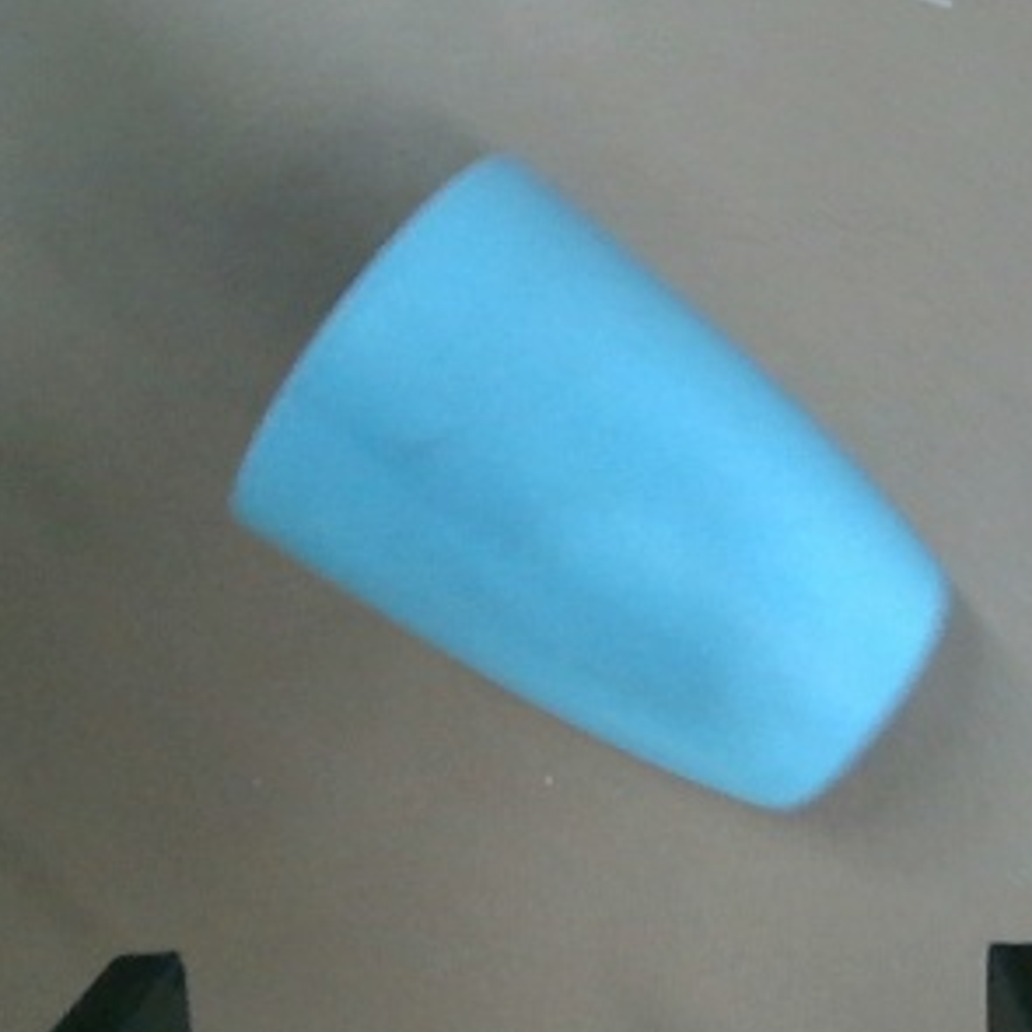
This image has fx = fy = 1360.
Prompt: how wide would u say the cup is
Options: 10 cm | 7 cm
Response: 7 cm

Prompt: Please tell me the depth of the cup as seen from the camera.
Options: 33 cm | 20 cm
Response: 20 cm

